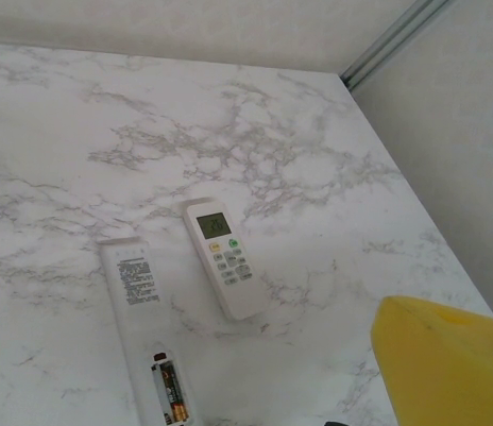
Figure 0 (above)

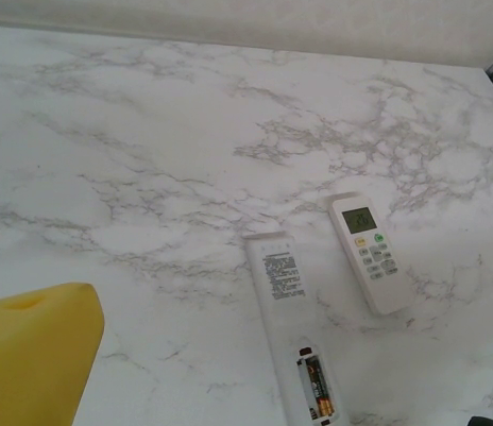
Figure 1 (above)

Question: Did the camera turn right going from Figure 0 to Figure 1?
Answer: no

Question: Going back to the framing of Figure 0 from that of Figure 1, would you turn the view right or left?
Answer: right

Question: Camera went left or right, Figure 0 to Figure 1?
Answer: left

